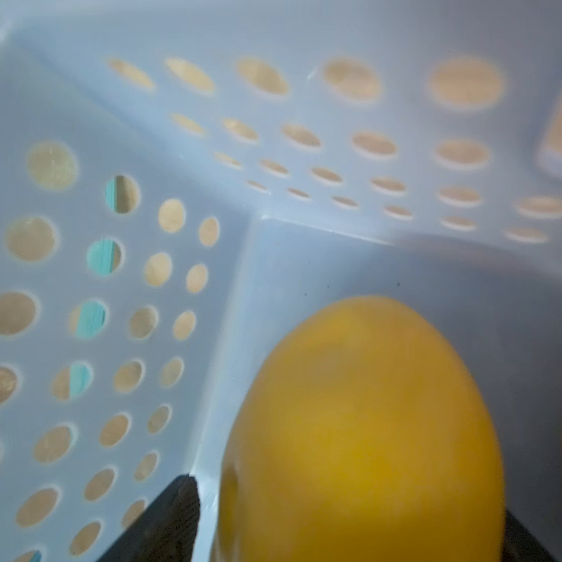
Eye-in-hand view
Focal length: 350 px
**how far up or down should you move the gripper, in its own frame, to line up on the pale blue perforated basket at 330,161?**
up by 7.9 cm

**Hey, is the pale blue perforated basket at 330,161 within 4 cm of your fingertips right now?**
no

